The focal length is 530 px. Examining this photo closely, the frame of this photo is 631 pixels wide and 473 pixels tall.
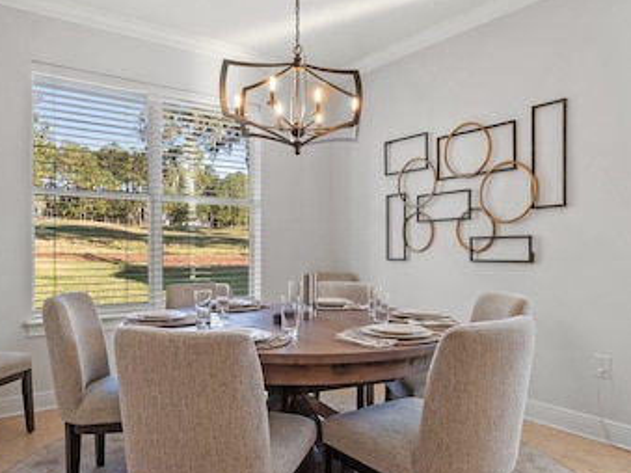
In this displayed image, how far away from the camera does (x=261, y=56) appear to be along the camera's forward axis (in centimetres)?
449

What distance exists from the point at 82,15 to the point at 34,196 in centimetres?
129

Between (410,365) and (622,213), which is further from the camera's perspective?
(622,213)

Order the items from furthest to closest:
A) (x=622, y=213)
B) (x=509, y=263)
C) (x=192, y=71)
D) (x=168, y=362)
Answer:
(x=192, y=71) > (x=509, y=263) > (x=622, y=213) > (x=168, y=362)

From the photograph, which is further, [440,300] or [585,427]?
[440,300]

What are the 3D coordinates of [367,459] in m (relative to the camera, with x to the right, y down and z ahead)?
(0.17, 0.75, 1.75)

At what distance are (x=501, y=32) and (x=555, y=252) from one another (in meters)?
1.50

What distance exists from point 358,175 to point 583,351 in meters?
2.32

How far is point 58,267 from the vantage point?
141 inches

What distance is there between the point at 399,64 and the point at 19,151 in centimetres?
289

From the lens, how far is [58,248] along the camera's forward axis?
11.7 ft

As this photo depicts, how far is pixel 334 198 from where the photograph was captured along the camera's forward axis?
4.93 metres

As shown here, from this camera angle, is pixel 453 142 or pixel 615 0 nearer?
pixel 615 0

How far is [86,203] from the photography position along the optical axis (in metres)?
3.70

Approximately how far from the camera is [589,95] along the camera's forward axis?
3098mm

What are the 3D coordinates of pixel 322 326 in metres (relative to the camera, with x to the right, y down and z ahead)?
(0.03, 0.40, 2.27)

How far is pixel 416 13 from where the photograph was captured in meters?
3.75

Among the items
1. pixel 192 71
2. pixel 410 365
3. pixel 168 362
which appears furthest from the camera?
pixel 192 71

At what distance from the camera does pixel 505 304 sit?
7.78 feet

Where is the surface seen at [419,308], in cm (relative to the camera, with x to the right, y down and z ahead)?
(79, 55, 402)

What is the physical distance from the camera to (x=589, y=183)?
10.2ft

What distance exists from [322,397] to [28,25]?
320cm

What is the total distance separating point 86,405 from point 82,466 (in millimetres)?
681
